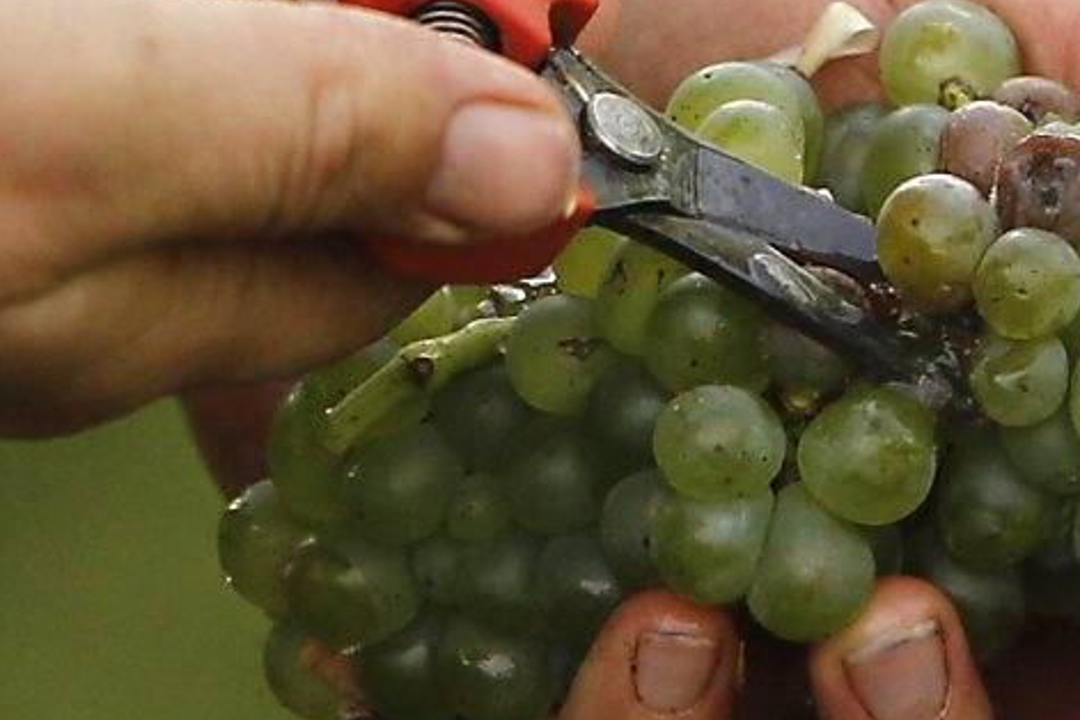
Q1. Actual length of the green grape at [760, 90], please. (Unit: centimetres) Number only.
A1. 1.6

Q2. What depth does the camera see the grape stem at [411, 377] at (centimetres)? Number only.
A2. 43.4

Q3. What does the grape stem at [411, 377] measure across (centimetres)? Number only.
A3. 0.5

